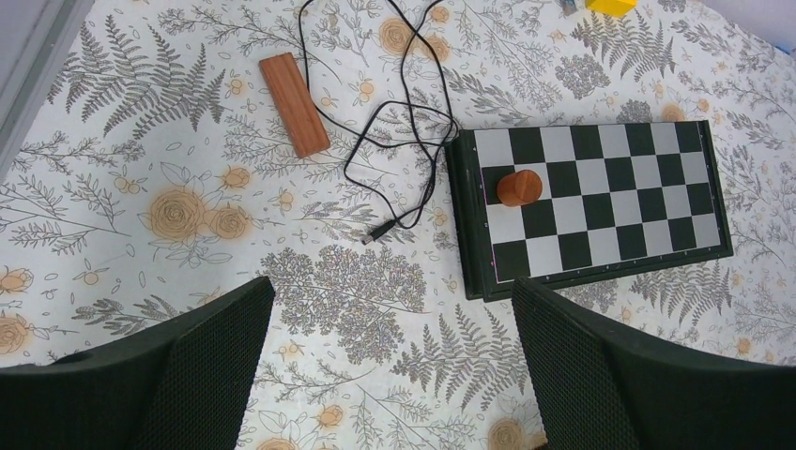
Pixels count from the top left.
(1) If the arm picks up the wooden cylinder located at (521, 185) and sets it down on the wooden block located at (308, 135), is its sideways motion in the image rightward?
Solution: No.
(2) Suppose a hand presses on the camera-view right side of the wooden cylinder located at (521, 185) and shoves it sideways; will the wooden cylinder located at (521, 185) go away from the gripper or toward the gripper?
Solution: Toward the gripper.
